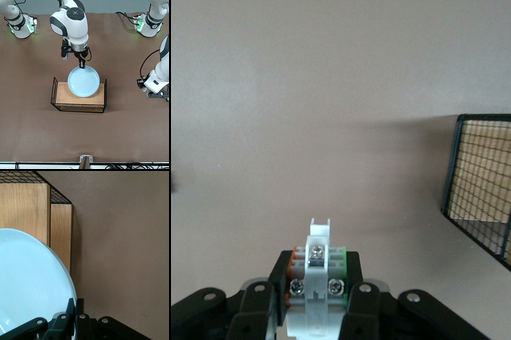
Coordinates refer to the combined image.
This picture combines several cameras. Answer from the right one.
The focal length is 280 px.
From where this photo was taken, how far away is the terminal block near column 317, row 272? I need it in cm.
12.7
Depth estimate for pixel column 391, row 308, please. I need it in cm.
11.1
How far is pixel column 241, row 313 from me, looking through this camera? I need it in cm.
9.2
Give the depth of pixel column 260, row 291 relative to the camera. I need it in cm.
11.4
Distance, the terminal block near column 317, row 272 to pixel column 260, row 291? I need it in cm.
2.7
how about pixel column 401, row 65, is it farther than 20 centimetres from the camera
Yep.
